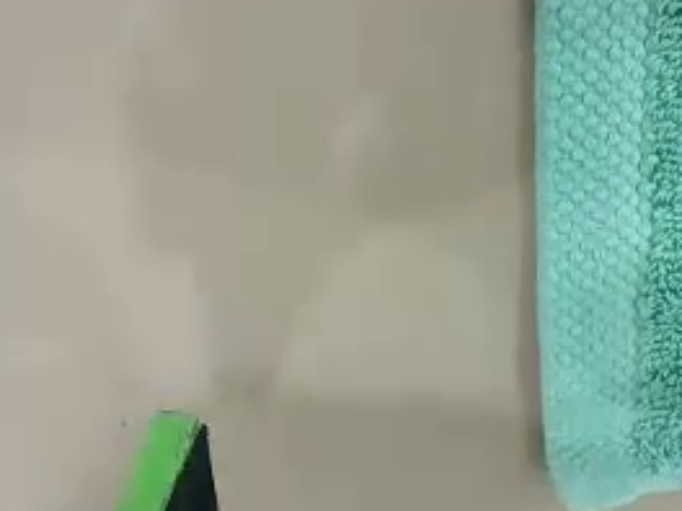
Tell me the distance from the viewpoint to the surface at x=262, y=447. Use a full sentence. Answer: The distance between the lens and the surface at x=262, y=447 is 16.7 centimetres.
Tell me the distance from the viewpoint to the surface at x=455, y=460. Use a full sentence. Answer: The distance between the lens and the surface at x=455, y=460 is 16.6 centimetres.
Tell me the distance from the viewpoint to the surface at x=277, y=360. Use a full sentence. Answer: The distance between the lens and the surface at x=277, y=360 is 15.8 centimetres.
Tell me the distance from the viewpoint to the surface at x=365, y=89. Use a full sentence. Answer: The distance between the lens and the surface at x=365, y=89 is 13.6 centimetres.
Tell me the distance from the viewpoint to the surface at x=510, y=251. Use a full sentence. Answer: The distance between the lens and the surface at x=510, y=251 is 14.6 centimetres.
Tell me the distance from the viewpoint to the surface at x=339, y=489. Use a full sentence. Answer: The distance between the lens and the surface at x=339, y=489 is 17.0 centimetres.
